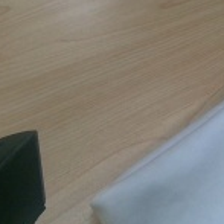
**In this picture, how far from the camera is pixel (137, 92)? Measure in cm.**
22.7 centimetres

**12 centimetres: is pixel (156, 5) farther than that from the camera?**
yep

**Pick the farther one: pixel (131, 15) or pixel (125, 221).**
pixel (131, 15)

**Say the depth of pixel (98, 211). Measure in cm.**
17.2 centimetres

